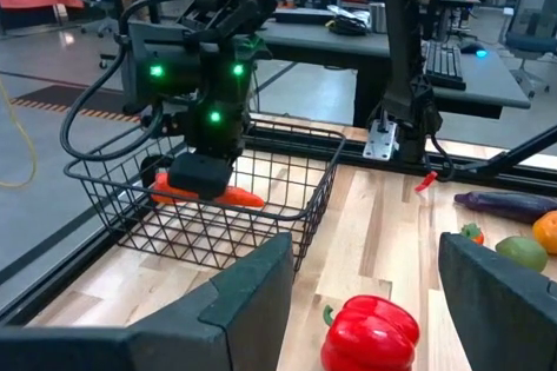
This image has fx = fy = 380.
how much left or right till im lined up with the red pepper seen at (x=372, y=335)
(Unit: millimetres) 23 mm to the right
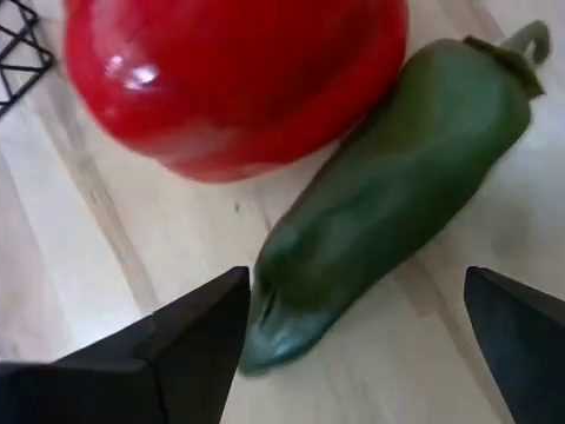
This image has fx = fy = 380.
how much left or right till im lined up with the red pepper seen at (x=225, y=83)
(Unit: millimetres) 31 mm to the left
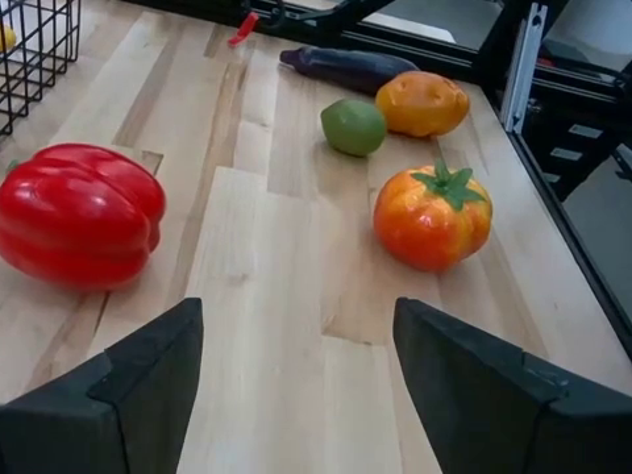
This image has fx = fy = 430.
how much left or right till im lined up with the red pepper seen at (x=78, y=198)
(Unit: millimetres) 101 mm to the left
